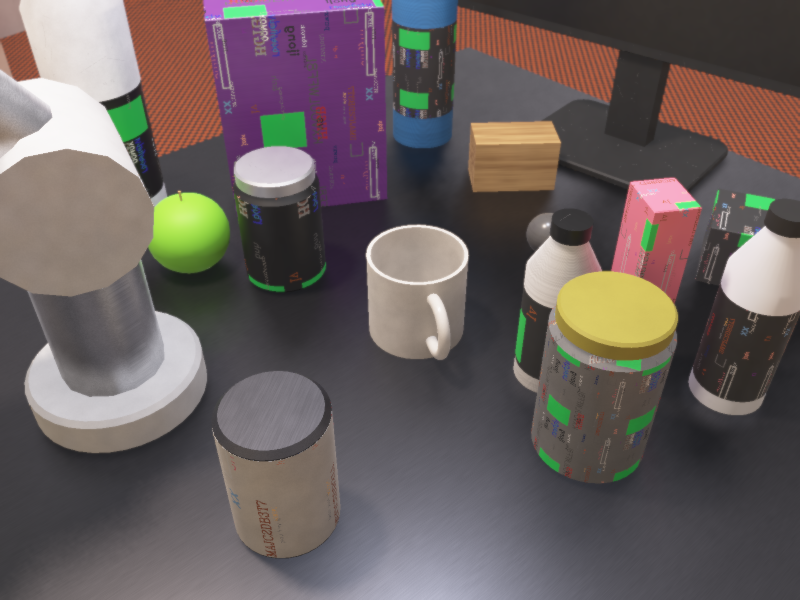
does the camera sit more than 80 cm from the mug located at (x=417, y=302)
No

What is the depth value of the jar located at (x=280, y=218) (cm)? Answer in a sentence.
The jar located at (x=280, y=218) has a depth from the camera of 67.9 cm.

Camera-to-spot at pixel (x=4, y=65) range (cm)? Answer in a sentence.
The distance between the camera and the spot at pixel (x=4, y=65) comes out to 254.6 cm.

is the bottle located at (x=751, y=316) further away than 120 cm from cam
No

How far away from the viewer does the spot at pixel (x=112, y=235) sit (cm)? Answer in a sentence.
The camera is separated from the spot at pixel (x=112, y=235) by 49.1 cm.

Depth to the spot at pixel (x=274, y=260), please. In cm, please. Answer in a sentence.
The depth of the spot at pixel (x=274, y=260) is 70.7 cm.

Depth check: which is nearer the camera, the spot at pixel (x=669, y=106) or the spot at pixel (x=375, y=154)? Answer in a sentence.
Comparing the spot at pixel (x=669, y=106) and the spot at pixel (x=375, y=154), the smaller distance from the camera belongs to the spot at pixel (x=375, y=154).

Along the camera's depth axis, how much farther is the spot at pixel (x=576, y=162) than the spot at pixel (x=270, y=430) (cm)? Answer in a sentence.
How much farther the spot at pixel (x=576, y=162) is than the spot at pixel (x=270, y=430) from the camera: 45.3 cm.

